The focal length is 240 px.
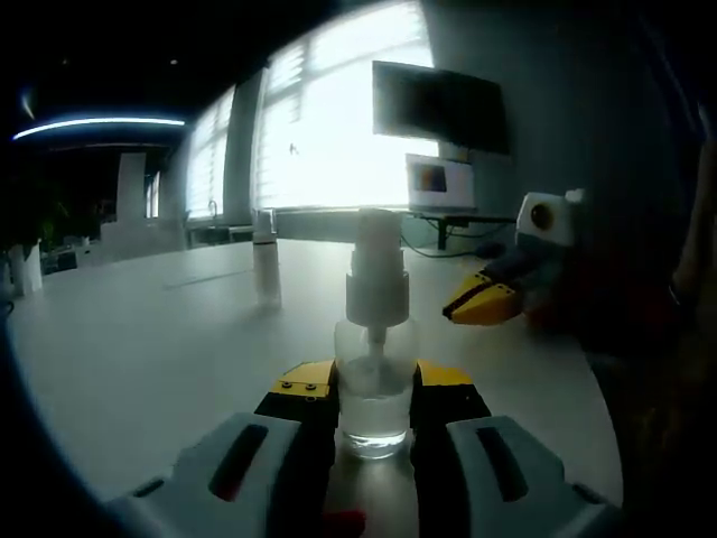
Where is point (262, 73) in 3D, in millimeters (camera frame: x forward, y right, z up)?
(1872, -1155, 2090)

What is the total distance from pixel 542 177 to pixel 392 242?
107.5cm

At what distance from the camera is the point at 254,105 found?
197.2 centimetres

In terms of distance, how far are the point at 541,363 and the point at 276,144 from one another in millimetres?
2250

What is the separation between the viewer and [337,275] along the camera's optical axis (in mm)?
449

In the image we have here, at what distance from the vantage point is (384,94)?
0.77 metres

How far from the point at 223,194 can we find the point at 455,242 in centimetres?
260.2

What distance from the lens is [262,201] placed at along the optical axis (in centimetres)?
202.5

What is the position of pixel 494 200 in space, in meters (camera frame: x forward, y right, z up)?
(0.938, 0.583, 0.268)

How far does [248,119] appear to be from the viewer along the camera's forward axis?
204.6 centimetres

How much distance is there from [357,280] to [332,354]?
12.8 cm

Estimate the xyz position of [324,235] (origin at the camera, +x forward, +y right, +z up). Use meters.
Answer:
(1.679, -0.293, 0.168)

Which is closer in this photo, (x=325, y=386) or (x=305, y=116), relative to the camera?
(x=325, y=386)

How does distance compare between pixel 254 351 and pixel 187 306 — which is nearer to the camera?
pixel 254 351

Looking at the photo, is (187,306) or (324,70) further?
(324,70)

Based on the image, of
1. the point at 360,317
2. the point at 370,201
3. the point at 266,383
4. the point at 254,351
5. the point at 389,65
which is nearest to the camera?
the point at 360,317

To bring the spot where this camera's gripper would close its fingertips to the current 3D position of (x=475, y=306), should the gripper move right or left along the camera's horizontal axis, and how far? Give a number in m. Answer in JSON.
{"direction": "right", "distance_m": 0.085}

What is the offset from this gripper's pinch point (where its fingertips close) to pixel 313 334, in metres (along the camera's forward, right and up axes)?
(0.090, -0.047, -0.021)

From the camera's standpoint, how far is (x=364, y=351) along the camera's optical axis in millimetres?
78

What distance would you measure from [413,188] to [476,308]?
2.649 feet

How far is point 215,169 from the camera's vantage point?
8.387 feet

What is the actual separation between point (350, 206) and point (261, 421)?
1510 millimetres

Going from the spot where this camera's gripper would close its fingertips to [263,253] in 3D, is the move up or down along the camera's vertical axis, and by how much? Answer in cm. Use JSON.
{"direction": "up", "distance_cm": 5.7}

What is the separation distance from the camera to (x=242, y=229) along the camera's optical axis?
157.9cm

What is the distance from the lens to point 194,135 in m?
3.06

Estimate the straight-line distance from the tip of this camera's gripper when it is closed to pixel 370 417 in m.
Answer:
0.05

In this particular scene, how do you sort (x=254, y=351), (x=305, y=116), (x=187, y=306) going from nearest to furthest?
(x=254, y=351) → (x=187, y=306) → (x=305, y=116)
